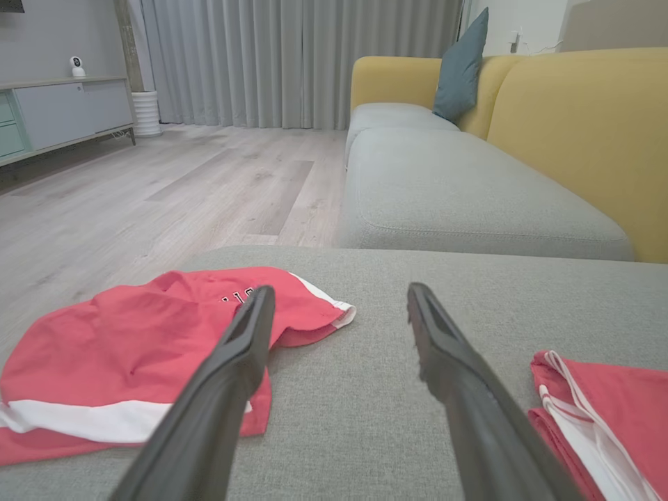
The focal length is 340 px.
### Is the camera more than 8 m away from point 303,90?
No.

### the depth at point 232,409? In metres, please.
0.07 m.

### Give an estimate of the distance between point 619,265 and point 280,82. In metres, please.
3.69 m.

### How far is point 385,78 from where the picture was taken? In metres, please.
2.64 m.

### How far from the camera would you say point 619,265 is? In metres, please.
0.45 m.

